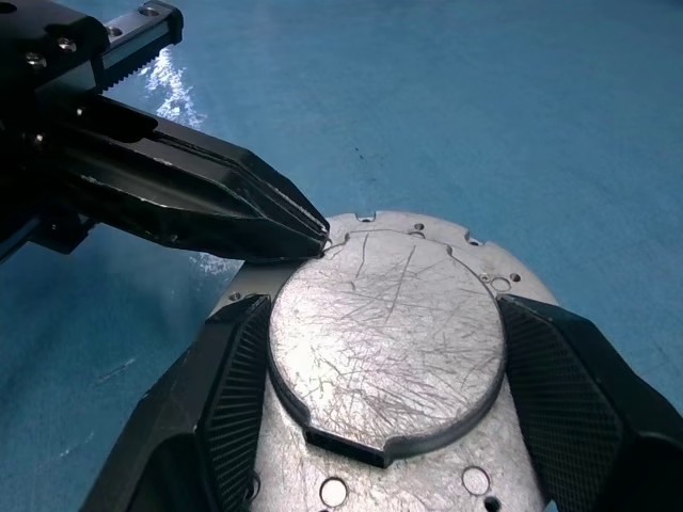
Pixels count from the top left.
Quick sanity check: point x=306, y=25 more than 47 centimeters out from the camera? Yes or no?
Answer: no
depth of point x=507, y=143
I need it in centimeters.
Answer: 22.0
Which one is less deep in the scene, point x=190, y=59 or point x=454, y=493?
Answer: point x=454, y=493
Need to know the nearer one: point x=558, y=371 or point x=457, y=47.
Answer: point x=558, y=371
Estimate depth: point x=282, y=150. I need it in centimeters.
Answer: 21.2
